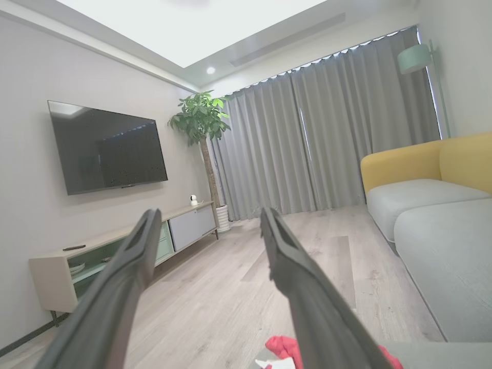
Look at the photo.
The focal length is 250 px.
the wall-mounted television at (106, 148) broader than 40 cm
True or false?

True

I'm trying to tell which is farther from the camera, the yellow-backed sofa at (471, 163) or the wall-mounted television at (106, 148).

The wall-mounted television

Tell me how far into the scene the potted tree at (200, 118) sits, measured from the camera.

326 cm

